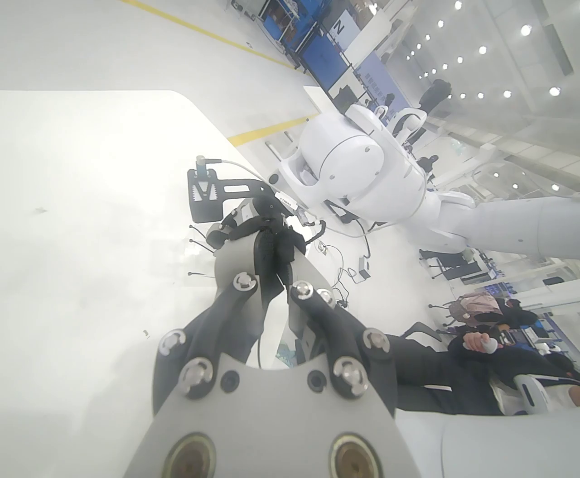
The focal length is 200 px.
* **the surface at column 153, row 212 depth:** 14.4 inches
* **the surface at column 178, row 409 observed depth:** 2.1 inches
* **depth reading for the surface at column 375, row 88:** 199.3 inches
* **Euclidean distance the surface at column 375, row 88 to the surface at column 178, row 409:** 265.3 inches
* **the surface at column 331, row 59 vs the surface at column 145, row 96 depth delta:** 183.5 inches
